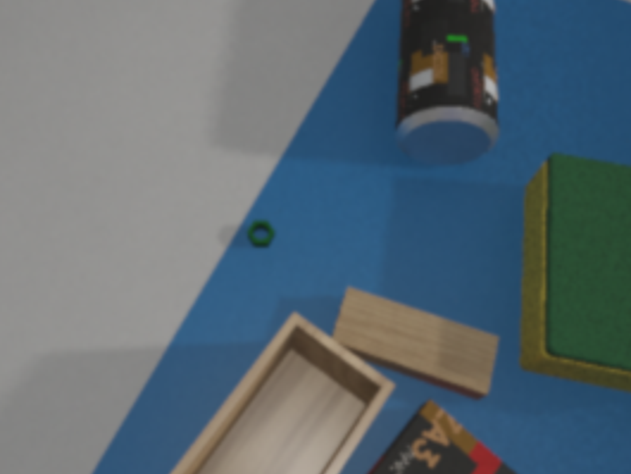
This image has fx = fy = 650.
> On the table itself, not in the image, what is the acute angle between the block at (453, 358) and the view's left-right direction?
Approximately 17 deg.
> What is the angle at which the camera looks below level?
Approximately 66 deg.
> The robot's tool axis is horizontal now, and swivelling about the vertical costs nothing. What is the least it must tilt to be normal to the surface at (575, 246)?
Approximately 90 deg.
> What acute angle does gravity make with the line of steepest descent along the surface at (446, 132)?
Approximately 1 deg.
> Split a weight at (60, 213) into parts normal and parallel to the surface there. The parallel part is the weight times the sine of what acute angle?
Approximately 0 deg.
